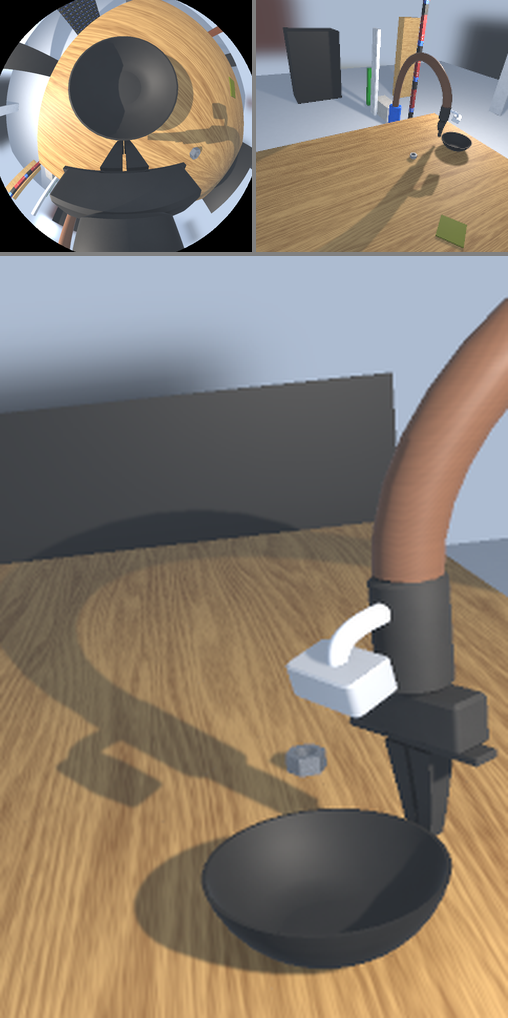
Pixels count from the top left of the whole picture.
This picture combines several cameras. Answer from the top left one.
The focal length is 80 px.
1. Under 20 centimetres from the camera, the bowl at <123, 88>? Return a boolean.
True
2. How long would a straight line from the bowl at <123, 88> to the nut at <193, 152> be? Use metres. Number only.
0.244
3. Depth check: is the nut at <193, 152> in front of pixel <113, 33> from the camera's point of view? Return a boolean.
False
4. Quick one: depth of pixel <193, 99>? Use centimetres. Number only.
14.9
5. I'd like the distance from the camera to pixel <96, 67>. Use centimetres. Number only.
11.3
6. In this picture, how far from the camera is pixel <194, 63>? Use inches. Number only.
4.8
